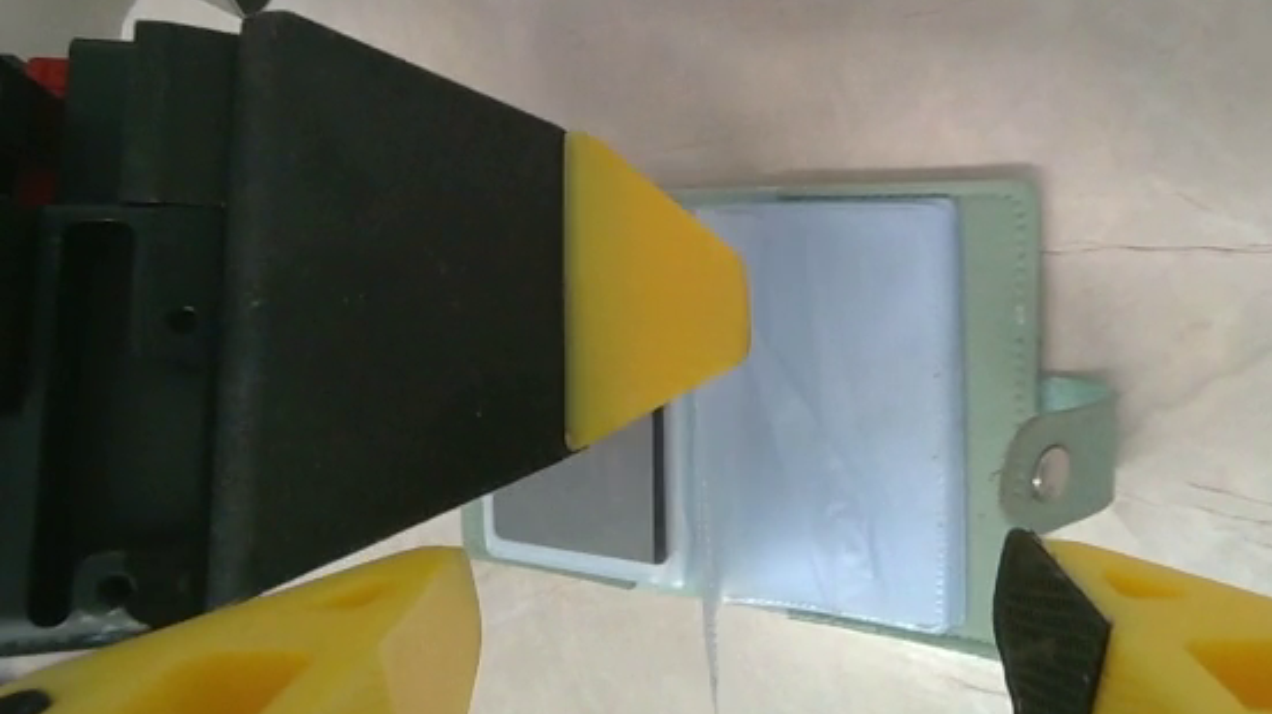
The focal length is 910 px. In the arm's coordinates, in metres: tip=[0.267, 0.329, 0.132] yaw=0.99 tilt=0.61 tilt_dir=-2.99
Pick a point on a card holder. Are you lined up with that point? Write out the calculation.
Card holder: pixel (856, 388)
Spot straight below the gripper: (967, 399)
Gap right in the image ≈ -0.026 m
Gap up in the image ≈ 0.001 m
Image right, in the arm's axes = (cos(yaw), sin(yaw)) = (cos(0.99), sin(0.99)) = (0.549, 0.836)
Image up, in the arm's axes = (-sin(yaw), cos(yaw)) = (-0.836, 0.549)
Move = gap right · image right + gap up · image up = -0.026 · (0.549, 0.836) + 0.001 · (-0.836, 0.549) = (-0.015, -0.021) m
Goal = tip + move = (0.267, 0.329) + (-0.015, -0.021) = (0.252, 0.308) m
Length of the move = √((-0.015)² + (-0.021)²) = 0.026 m
Lined up (within 0.02 m)? 0.026 ≥ 0.02, so no
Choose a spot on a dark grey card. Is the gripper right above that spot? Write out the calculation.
Dark grey card: pixel (591, 494)
Spot straight below the gripper: (967, 399)
Gap right in the image ≈ -0.094 m
Gap up in the image ≈ -0.030 m
Image right, in the arm's axes = (cos(yaw), sin(yaw)) = (cos(0.99), sin(0.99)) = (0.549, 0.836)
Image up, in the arm's axes = (-sin(yaw), cos(yaw)) = (-0.836, 0.549)
Move = gap right · image right + gap up · image up = -0.094 · (0.549, 0.836) + (-0.030) · (-0.836, 0.549) = (-0.027, -0.095) m
Goal = tip + move = (0.267, 0.329) + (-0.027, -0.095) = (0.240, 0.234) m
Length of the move = √((-0.027)² + (-0.095)²) = 0.099 m
Lined up (within 0.02 m)? 0.099 ≥ 0.02, so no
